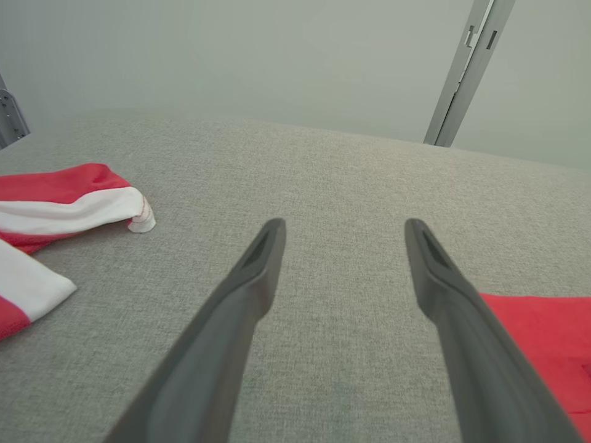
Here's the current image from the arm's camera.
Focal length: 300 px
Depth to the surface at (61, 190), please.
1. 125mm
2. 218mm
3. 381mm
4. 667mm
2
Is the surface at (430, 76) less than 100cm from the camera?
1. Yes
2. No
1
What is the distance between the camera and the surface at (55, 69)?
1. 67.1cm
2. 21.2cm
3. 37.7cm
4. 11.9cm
1
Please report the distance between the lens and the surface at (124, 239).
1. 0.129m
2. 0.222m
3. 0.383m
2
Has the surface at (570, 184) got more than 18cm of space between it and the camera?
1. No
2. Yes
2
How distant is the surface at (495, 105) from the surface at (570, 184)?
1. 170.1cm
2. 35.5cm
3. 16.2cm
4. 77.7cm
2
